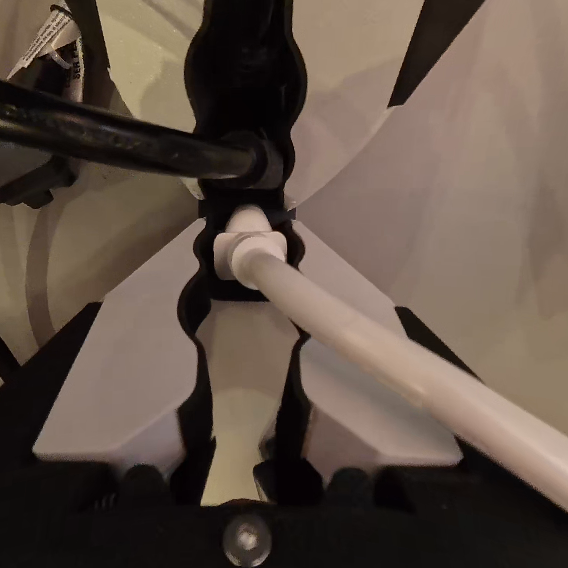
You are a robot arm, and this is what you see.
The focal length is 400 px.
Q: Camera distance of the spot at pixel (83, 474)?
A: Approximately 5.9cm.
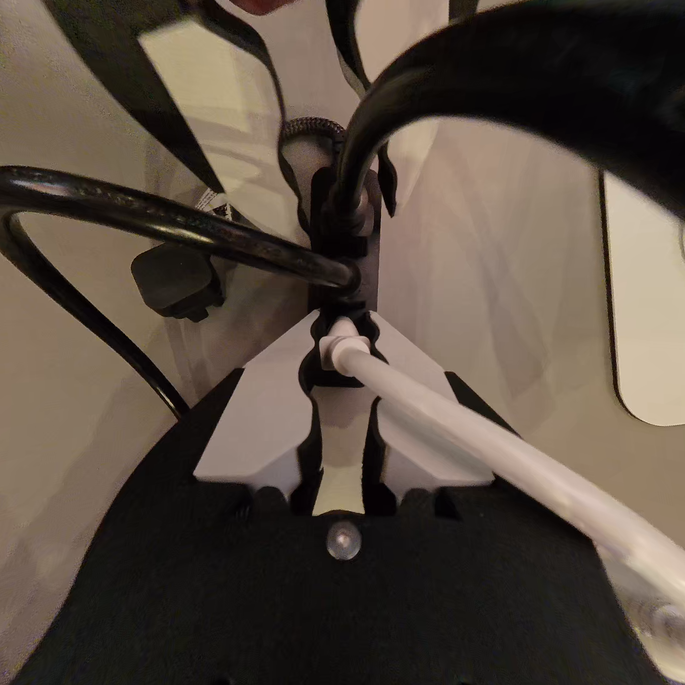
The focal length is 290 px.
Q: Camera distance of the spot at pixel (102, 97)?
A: Approximately 17.2cm.
